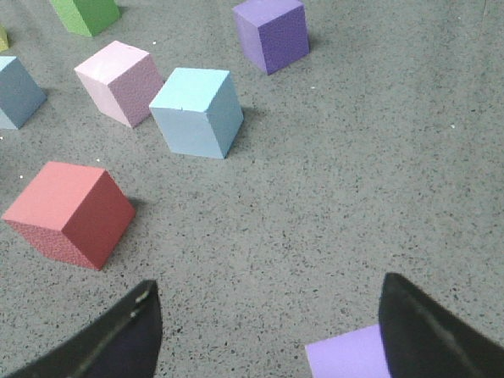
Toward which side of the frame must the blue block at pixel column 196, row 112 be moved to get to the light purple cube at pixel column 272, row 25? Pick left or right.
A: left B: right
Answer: B
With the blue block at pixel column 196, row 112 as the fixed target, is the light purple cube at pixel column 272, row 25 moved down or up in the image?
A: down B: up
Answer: A
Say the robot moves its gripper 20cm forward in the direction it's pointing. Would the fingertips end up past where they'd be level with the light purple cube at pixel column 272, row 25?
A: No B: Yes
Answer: A
